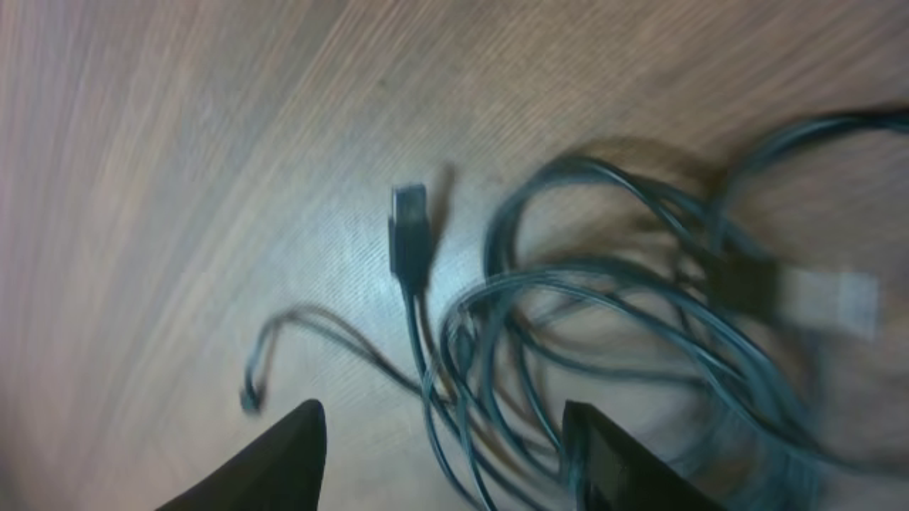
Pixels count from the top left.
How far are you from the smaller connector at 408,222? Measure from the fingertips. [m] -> 0.101
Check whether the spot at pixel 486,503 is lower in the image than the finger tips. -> yes
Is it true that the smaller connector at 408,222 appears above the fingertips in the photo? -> yes
